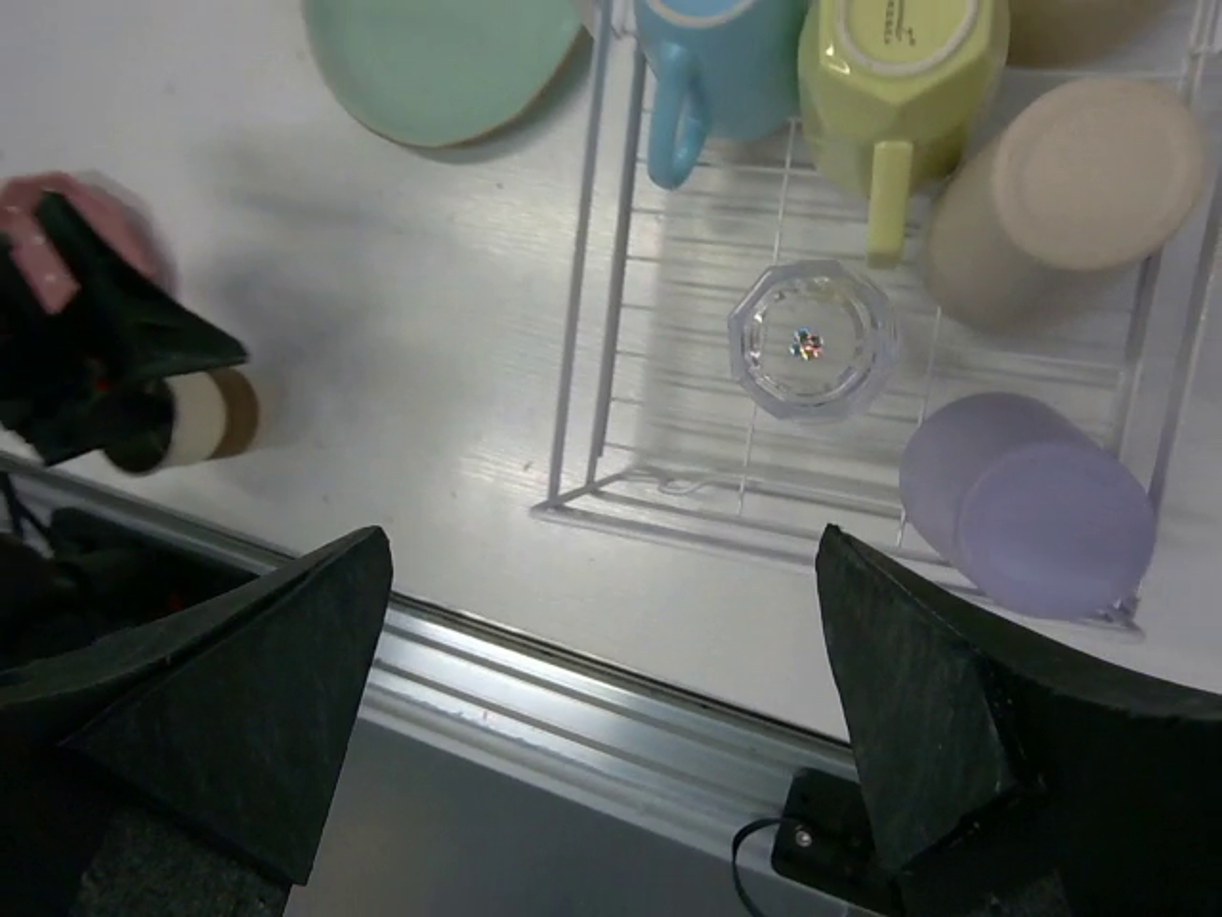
Operator: A person stands across from the camera looking straight at it. To that person, is the tan cup at pixel 1093,180 on the right or left side of the blue cup at pixel 722,56?
Robot: left
Operator: Compared with the tan cup at pixel 1093,180, which side edge of the frame is the blue cup at pixel 722,56 farther from, right or left?
Robot: right
